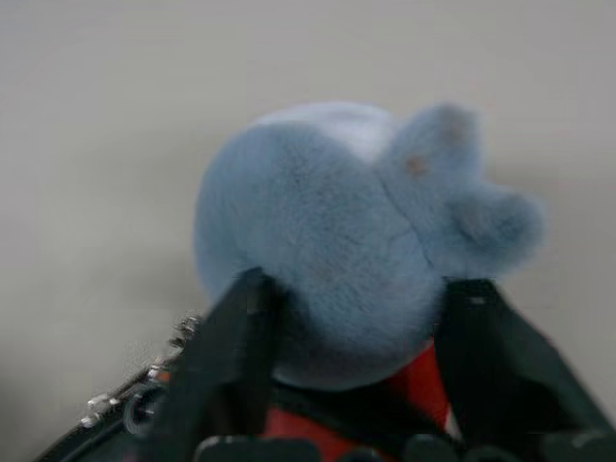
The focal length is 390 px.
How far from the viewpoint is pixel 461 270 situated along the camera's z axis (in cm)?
7.9

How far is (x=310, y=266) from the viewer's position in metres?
0.08

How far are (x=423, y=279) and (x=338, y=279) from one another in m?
0.02

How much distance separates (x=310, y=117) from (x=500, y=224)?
0.160 feet

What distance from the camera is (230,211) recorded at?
0.09m

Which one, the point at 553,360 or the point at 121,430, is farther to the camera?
the point at 121,430

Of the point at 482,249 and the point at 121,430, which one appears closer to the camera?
the point at 482,249

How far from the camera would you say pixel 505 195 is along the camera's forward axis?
0.07m

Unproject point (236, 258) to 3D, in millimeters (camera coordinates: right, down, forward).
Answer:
(-17, 7, 93)

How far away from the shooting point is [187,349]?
2.63 inches

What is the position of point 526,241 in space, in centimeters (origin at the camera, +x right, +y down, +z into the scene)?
(4.2, 0.2, 7.4)

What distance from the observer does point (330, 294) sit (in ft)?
0.27

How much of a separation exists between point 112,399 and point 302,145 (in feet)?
0.38

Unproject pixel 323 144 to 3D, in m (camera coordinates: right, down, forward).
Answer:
(0.003, -0.018, 0.082)

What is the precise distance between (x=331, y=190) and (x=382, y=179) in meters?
0.01

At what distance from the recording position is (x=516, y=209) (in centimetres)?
7.3

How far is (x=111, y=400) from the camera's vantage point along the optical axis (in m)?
0.13

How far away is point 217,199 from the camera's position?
9.6 cm

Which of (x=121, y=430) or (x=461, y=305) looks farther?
(x=121, y=430)

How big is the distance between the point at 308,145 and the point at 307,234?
0.02 m
